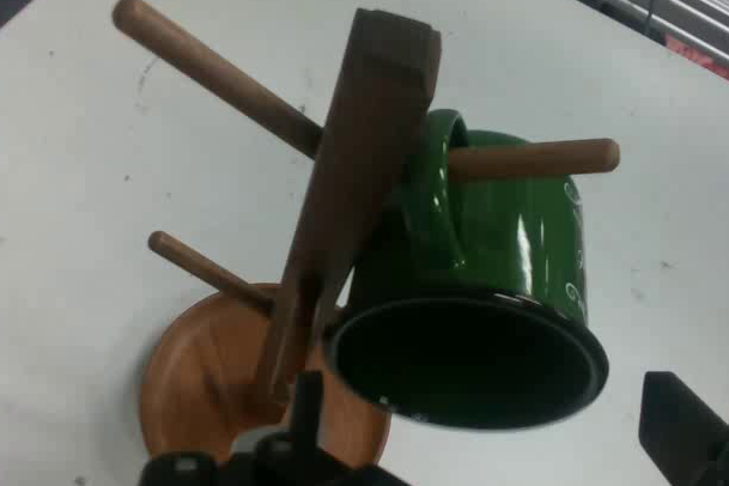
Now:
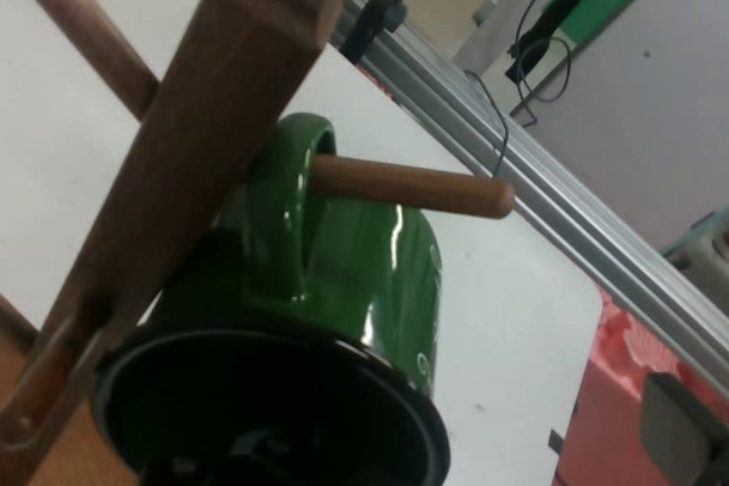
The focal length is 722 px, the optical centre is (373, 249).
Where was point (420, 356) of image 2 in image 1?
[568, 285]
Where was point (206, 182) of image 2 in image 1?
[369, 195]
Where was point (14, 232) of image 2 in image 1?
[224, 202]
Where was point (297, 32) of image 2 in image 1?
[410, 95]
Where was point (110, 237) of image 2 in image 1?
[310, 240]
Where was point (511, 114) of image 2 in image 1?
out of view
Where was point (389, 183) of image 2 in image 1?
[510, 163]
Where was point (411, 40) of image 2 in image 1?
out of view
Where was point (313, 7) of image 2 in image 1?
[418, 70]
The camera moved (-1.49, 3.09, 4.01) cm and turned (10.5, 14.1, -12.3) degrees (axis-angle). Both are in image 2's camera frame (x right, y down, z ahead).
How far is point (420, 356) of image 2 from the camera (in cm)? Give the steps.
Same point in image 1: (568, 285)
Lens distortion: small
Without the rotation = (568, 285) rotated by (-10.5, -14.1, 12.3) degrees = (363, 439)
Parallax in y = 439 - 356 = 83 px
Pixels from centre = 439 - 249 = 190 px
Depth = (focal length * move down - pixels from centre * move ahead) / parallax = (722 * 3.09 - 190 * 4.01) / 83 = (2230.98 - 761.9) / 83 = 1469.08 / 83 = 17.7 cm
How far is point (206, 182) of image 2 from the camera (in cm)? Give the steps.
Same point in image 1: (369, 195)
Lens distortion: small
Without the rotation = (369, 195) rotated by (-10.5, -14.1, 12.3) degrees = (186, 309)
Parallax in y = 309 - 182 = 127 px
Pixels from centre = 309 - 249 = 60 px
Depth = (focal length * move down - pixels from centre * move ahead) / parallax = (722 * 3.09 - 60 * 4.01) / 127 = (2230.98 - 240.6) / 127 = 1990.38 / 127 = 15.7 cm
